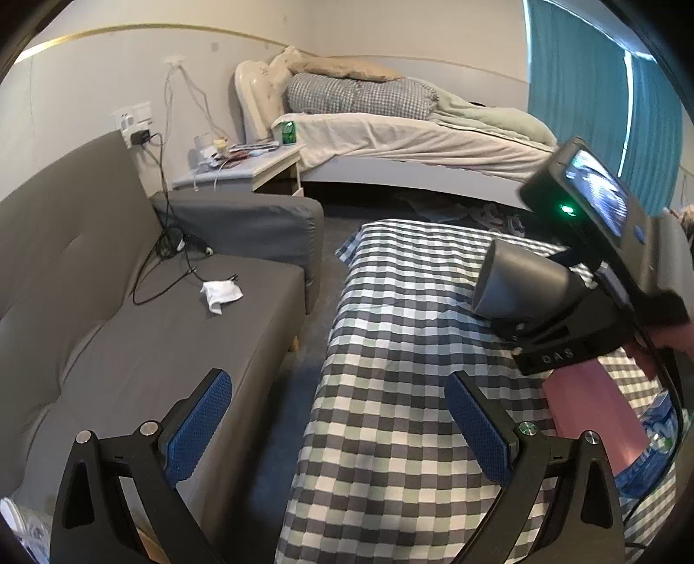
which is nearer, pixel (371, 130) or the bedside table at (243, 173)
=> the bedside table at (243, 173)
